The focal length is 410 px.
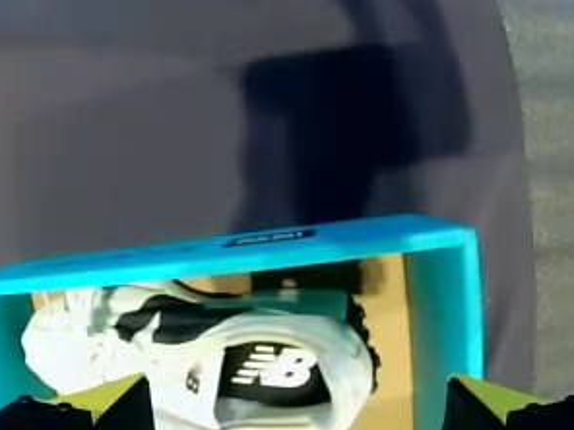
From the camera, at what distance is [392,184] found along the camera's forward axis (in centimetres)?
32.2

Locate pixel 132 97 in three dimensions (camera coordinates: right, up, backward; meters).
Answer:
(-0.136, 0.103, -0.333)

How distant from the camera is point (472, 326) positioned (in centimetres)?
18.9

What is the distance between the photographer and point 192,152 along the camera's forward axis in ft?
1.088

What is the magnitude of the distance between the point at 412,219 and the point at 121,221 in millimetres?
239

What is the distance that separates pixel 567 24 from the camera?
308 mm

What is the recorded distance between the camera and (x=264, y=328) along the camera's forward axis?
0.241 meters

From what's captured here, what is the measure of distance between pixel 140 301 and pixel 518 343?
32.6 cm

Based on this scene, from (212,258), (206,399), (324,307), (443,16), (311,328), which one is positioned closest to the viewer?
(212,258)

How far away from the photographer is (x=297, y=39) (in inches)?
12.69

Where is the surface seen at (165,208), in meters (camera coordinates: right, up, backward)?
(-0.102, 0.006, -0.335)

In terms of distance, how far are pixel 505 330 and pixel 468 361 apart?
165 mm

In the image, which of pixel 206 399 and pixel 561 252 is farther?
pixel 561 252

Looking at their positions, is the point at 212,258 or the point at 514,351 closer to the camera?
the point at 212,258

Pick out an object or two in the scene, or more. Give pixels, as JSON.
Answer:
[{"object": "shoe", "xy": [229, 368]}]

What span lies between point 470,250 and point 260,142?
0.638 ft

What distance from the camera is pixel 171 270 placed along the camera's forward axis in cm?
19.4

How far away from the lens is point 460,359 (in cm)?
20.2
